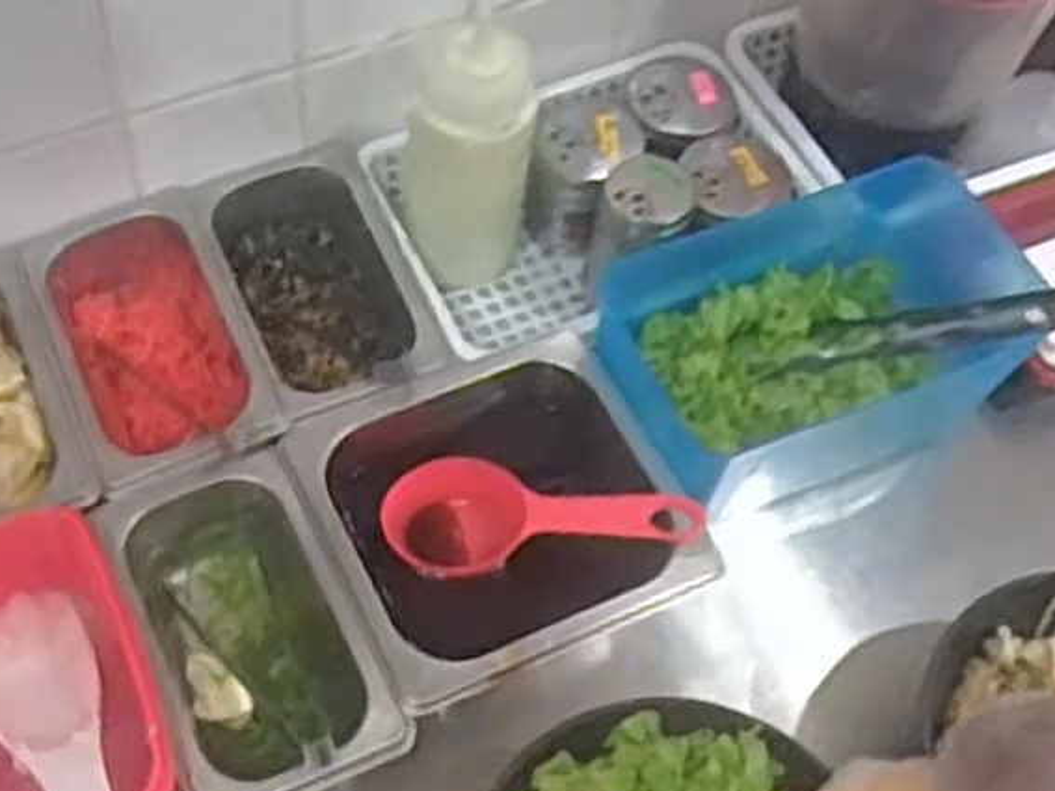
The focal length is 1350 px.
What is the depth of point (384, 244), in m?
0.727
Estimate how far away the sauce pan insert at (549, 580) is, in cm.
70.4
